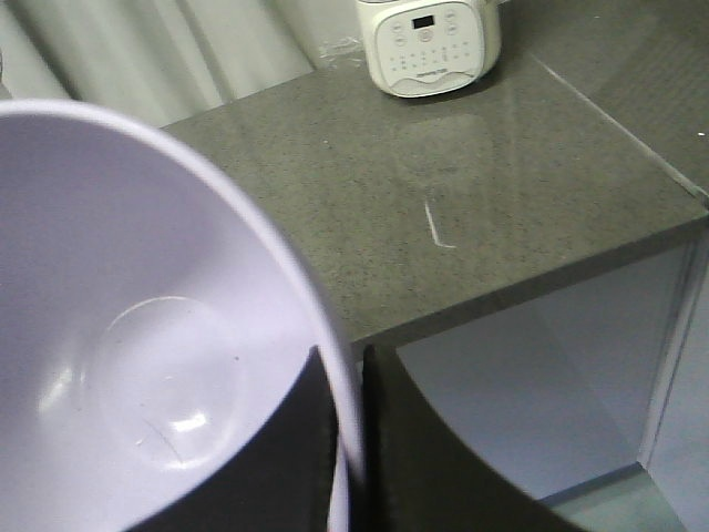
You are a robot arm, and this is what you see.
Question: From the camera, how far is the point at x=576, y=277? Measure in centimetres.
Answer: 57.0 centimetres

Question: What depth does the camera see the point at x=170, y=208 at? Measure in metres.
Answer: 0.148 metres

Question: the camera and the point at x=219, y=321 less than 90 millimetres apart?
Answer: no

